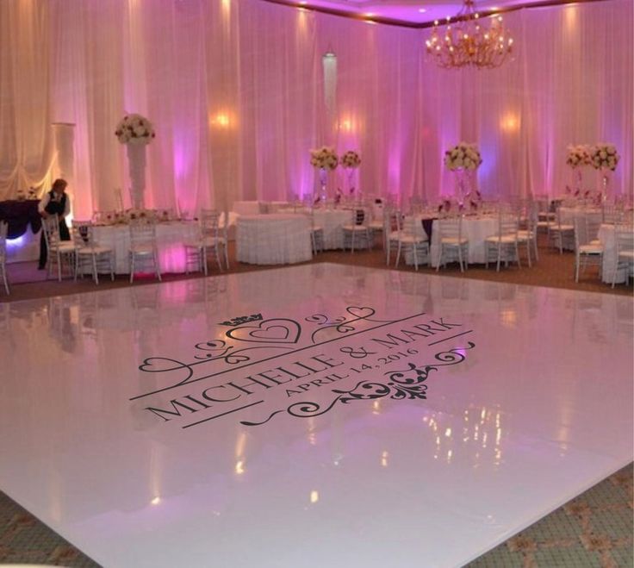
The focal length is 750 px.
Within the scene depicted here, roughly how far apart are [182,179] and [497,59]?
25.5 feet

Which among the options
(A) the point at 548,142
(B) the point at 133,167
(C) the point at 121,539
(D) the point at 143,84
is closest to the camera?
(C) the point at 121,539

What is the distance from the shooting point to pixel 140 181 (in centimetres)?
1098

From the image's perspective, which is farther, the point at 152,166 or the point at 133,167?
the point at 152,166

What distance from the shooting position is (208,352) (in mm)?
5895

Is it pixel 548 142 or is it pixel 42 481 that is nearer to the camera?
pixel 42 481

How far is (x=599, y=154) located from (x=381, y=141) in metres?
6.80

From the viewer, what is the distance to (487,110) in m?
17.5

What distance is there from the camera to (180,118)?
14.5 meters

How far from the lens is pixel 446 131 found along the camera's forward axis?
61.1ft

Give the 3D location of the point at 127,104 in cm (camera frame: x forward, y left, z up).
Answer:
(1371, 348, 329)

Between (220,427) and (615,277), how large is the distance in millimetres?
6474

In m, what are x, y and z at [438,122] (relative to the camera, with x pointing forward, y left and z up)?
(18.84, -3.05, 4.06)

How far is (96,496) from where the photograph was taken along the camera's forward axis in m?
3.33

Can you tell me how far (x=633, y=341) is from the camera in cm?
617

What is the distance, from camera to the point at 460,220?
34.2ft

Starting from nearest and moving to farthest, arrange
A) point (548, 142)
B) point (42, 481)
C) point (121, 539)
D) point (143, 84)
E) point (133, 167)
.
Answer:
point (121, 539) < point (42, 481) < point (133, 167) < point (143, 84) < point (548, 142)

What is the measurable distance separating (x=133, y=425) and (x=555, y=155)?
46.8 feet

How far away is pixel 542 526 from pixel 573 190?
13943 mm

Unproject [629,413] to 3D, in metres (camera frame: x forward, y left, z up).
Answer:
(4.38, -1.83, -0.76)

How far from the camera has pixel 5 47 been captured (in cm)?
1184

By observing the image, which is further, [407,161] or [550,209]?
[407,161]

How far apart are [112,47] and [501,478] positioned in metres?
12.0
